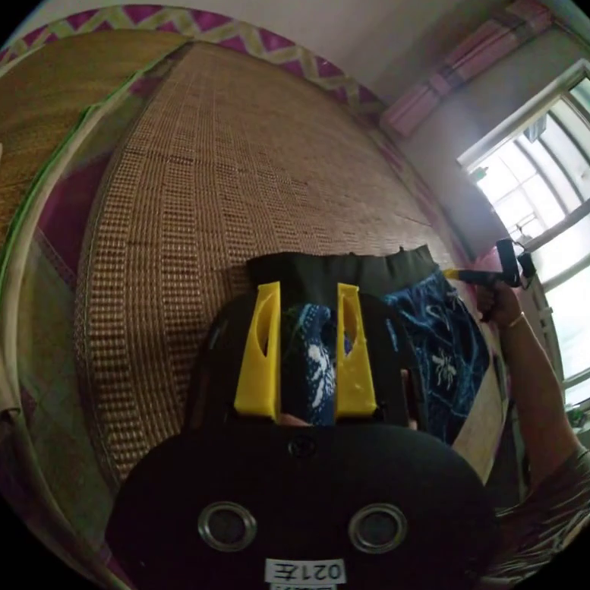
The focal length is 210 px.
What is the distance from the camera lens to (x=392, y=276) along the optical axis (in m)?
0.40

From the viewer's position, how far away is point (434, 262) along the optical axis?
22.78 inches

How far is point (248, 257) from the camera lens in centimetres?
25.5

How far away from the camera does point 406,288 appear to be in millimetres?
404

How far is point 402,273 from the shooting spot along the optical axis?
42.5 cm

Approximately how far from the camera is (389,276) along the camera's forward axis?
389mm
